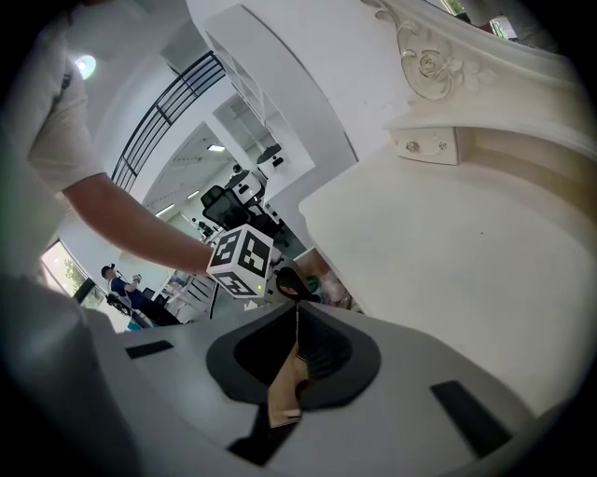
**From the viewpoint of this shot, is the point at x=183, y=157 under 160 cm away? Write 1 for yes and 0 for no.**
0

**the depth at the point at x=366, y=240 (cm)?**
20 cm

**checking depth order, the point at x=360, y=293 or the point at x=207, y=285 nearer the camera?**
the point at x=360, y=293

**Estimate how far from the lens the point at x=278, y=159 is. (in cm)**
193 cm

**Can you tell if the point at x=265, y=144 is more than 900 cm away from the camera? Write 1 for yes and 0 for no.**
0

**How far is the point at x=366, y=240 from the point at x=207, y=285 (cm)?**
303 cm

